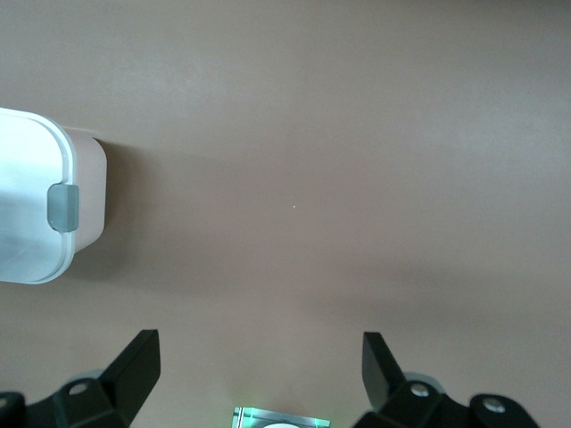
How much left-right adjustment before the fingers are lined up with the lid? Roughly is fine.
32 centimeters left
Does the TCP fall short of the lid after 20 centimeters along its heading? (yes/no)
yes
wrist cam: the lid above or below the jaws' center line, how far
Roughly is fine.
6 centimeters up
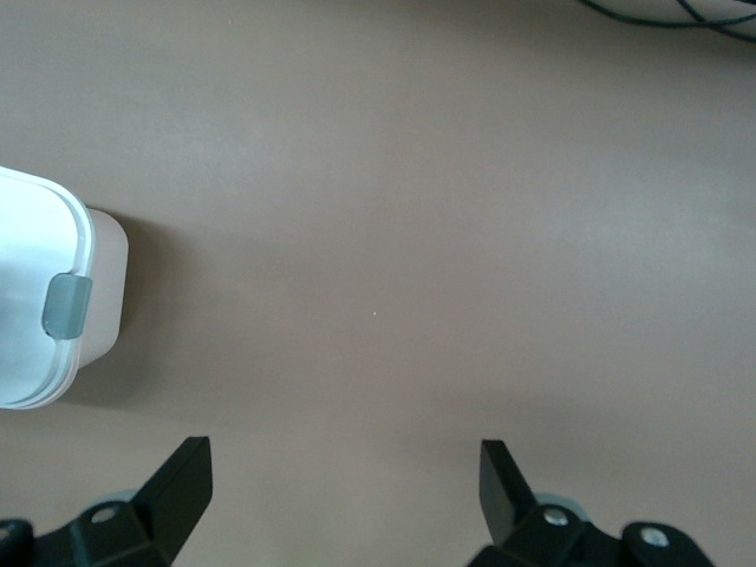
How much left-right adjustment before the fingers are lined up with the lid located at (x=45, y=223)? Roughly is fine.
32 centimeters left
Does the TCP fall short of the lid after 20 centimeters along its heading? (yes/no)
yes
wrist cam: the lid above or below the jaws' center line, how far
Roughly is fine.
9 centimeters up
